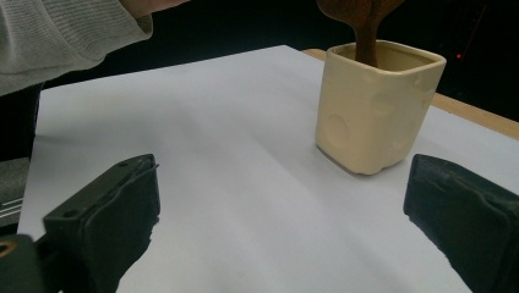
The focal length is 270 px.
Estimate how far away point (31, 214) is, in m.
0.23
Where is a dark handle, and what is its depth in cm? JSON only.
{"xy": [366, 37], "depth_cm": 23.3}
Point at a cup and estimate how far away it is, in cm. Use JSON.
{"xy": [373, 110], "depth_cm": 21.8}
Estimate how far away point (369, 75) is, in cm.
20.8
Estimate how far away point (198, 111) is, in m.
0.38
